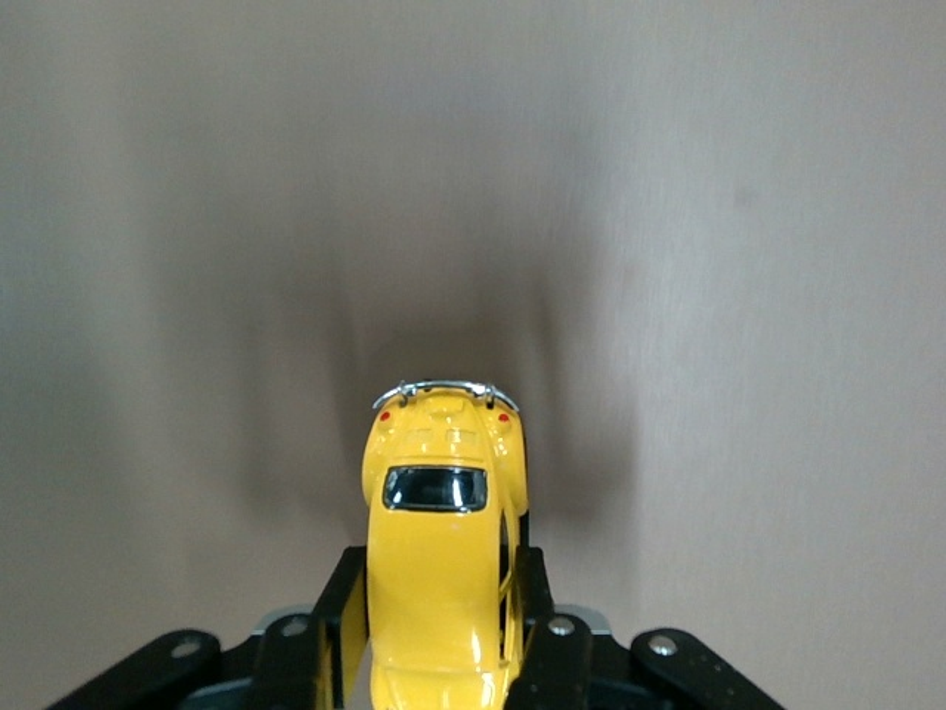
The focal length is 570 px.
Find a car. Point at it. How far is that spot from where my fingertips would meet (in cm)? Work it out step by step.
Where the fingertips would meet: at (441, 578), depth ≈ 16.4 cm
Car: at (445, 487), depth ≈ 14.2 cm
Ahead = object depth - fingertip depth = 14.2 - 16.4 = -2.2 cm
Right of the fingertips ≈ 0.2 cm
Down from the fingertips ≈ -3.1 cm
Total distance = √(ahead² + right² + down²) = √((-2.2)² + 0.2² + (-3.1)²) = 3.8 cm
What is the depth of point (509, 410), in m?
0.156
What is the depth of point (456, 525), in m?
0.140
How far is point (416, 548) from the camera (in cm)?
14.0
